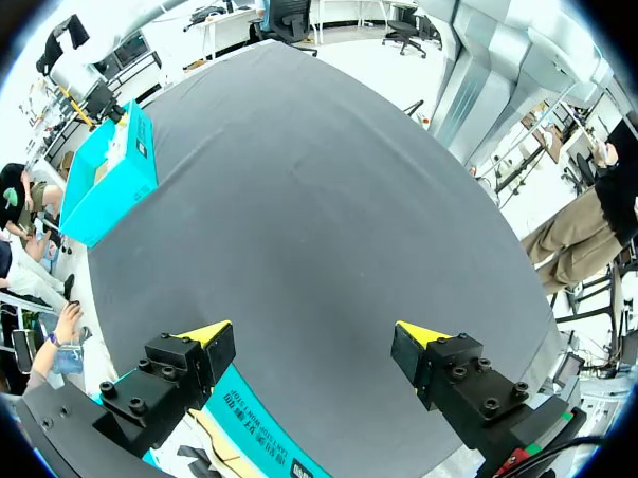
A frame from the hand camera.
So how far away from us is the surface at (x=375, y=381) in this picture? Maybe 306mm.
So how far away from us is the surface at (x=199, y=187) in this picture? Maybe 436mm.
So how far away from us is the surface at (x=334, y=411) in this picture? Maybe 288mm.
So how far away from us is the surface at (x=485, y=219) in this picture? Maybe 406mm.
